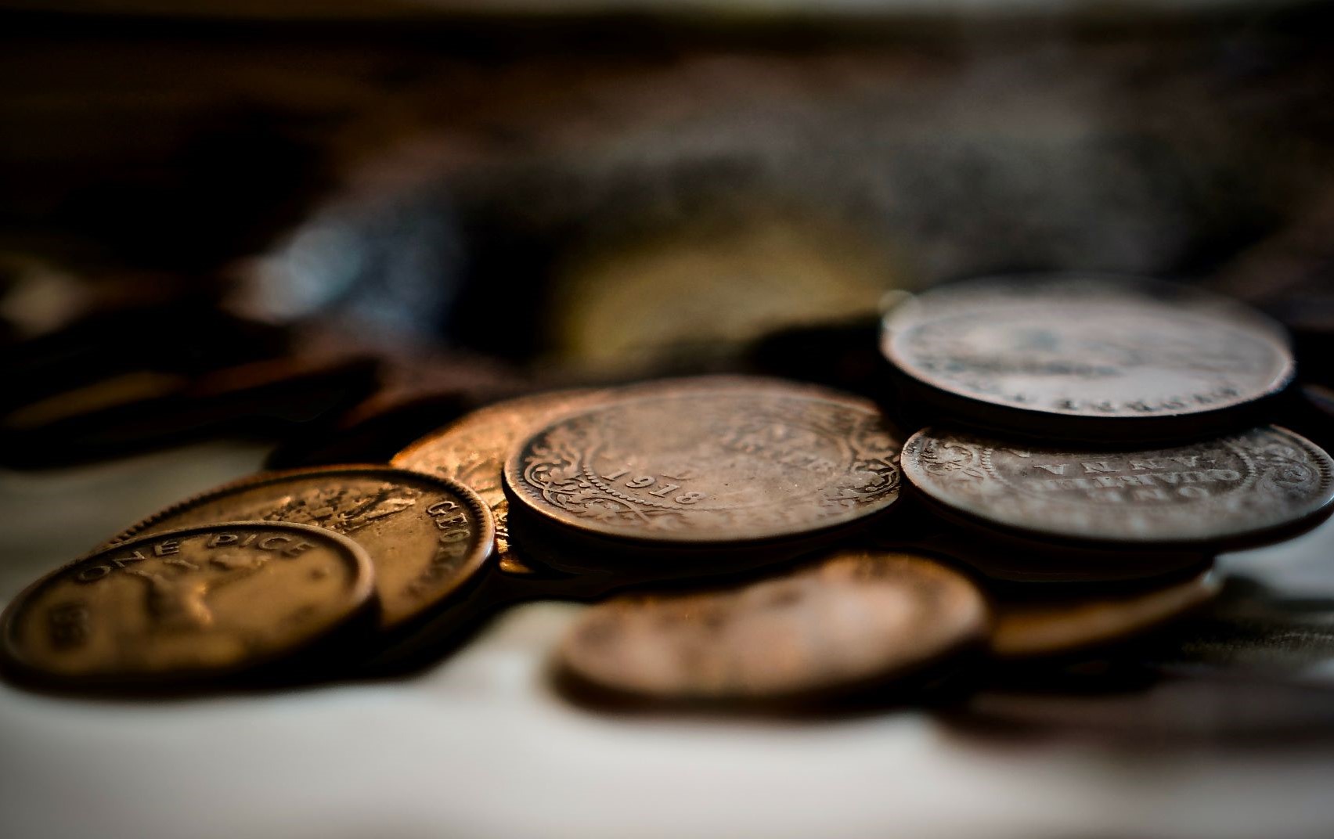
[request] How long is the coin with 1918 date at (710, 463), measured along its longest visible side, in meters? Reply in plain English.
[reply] Probably 0.025 m.
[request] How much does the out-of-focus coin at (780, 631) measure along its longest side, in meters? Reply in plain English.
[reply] I'd say 0.021 m.
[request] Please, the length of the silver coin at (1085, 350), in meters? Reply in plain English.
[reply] Approximately 0.031 m.
